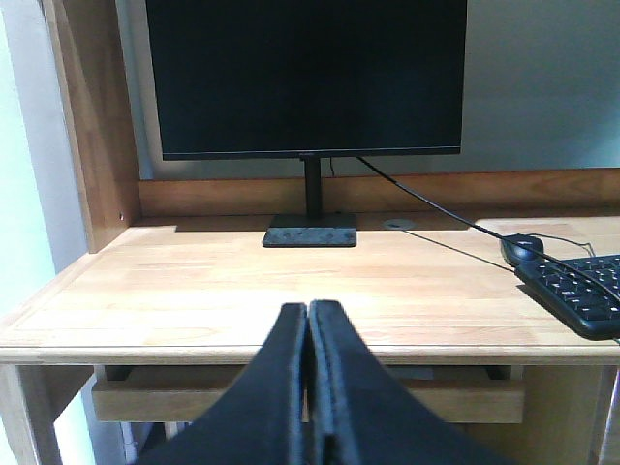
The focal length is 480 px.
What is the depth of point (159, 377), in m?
0.603
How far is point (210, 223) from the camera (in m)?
0.997
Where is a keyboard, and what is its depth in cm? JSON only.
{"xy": [581, 292], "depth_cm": 59.5}
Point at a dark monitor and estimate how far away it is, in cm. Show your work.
Pixel: (305, 78)
Endpoints: (158, 123), (461, 123)
Span in the image = 461 − 158 = 303 px
Actual span ≈ 52.7 cm
Distance from the camera = focal length × actual span / span in the image = 480 × 52.7 / 303 = 83.5 cm
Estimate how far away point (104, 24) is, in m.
0.883
